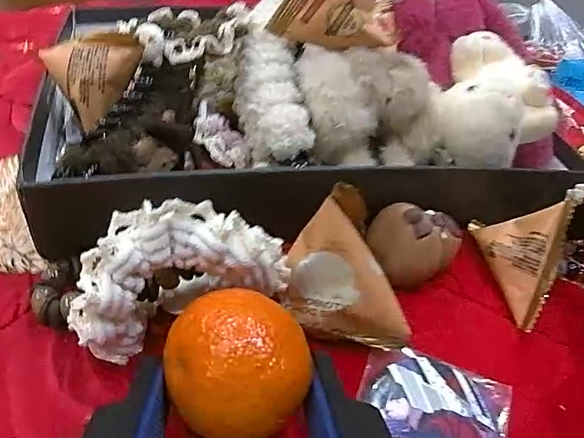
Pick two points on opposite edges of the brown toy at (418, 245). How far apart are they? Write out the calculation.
True size ≈ 3.4 cm
Opposite edges: (394, 203), (436, 275)
Size in the image = sqrt((436 - 394)^2 + (275 - 203)^2) = 83 px
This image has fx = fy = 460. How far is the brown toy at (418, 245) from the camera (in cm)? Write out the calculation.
Distance = focal length * true size / size in the image = 460 * 3.4 / 83 = 18.8 cm
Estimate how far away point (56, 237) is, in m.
0.163
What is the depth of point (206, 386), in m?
0.101
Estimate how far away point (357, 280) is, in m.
0.147
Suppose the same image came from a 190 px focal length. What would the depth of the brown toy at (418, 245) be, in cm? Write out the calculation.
Distance = focal length * true size / size in the image = 190 * 3.4 / 83 = 7.8 cm
